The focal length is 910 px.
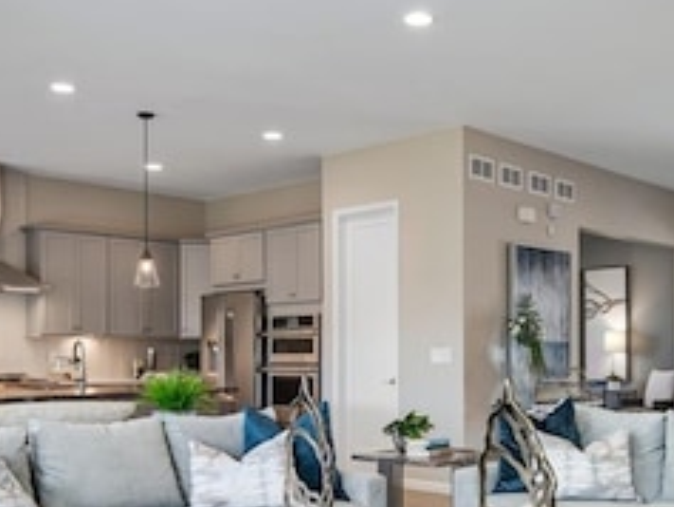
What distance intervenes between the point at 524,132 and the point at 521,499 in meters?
3.68

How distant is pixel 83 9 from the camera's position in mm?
4687

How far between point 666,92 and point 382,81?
1843mm

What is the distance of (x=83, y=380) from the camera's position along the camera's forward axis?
27.6 ft

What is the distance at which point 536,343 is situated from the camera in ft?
22.8

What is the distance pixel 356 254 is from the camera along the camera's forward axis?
7516 millimetres

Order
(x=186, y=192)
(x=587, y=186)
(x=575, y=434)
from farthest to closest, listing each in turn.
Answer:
1. (x=186, y=192)
2. (x=587, y=186)
3. (x=575, y=434)

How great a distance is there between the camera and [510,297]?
22.8 ft

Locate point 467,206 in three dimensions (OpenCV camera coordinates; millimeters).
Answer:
(973, -319, 6673)

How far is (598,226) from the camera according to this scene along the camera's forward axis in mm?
8159

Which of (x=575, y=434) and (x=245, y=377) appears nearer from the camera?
(x=575, y=434)

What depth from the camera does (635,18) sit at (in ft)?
15.1

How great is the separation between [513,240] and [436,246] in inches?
27.7

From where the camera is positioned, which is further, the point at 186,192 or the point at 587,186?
the point at 186,192

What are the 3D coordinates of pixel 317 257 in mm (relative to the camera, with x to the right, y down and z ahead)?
(-152, 69, 8221)

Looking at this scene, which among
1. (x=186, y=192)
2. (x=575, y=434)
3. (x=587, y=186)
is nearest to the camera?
(x=575, y=434)

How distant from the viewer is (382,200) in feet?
23.7

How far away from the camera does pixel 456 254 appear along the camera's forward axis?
6.62 meters

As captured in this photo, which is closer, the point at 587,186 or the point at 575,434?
the point at 575,434

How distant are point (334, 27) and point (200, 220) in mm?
5749

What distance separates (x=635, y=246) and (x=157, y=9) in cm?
688

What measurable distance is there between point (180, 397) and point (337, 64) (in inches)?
82.1

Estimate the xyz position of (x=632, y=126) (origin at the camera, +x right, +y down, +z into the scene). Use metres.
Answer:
(2.20, -0.91, 6.75)
